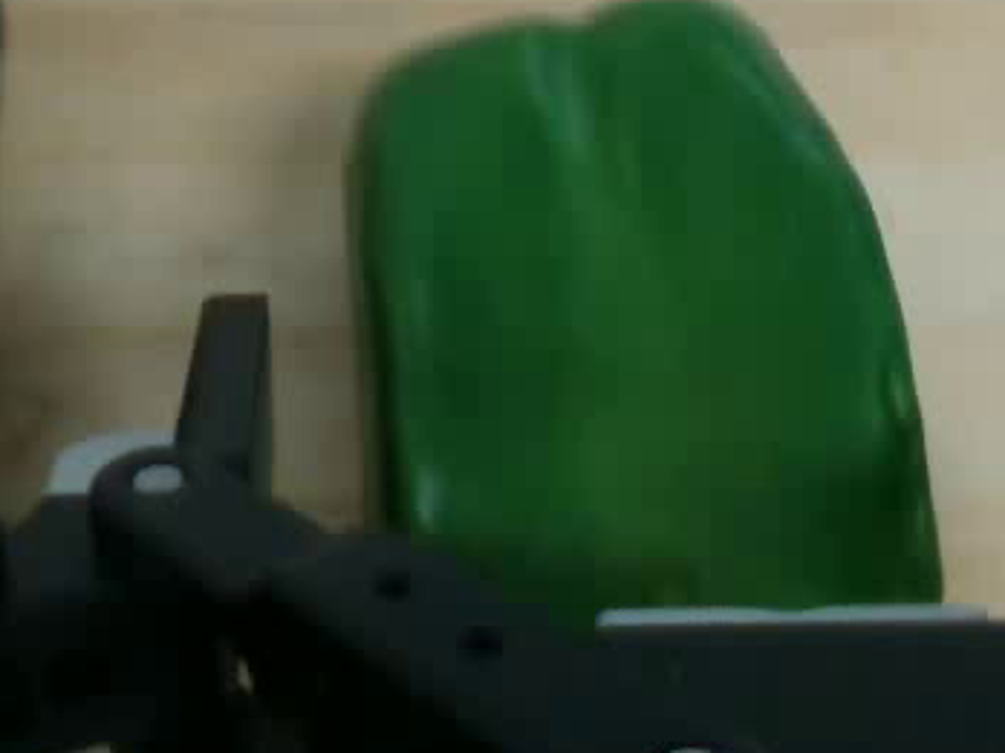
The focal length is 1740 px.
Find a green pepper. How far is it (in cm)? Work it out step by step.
Pixel: (631, 321)
Edges: (363, 345), (891, 287)
Span in the image = √((891 − 363)² + (345 − 287)²) = 531 px
Physical span ≈ 5.8 cm
Depth = focal length × physical span / span in the image = 1740 × 5.8 / 531 = 19.0 cm
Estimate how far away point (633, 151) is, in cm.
19.8
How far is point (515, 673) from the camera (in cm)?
10.3
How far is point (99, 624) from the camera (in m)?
0.13
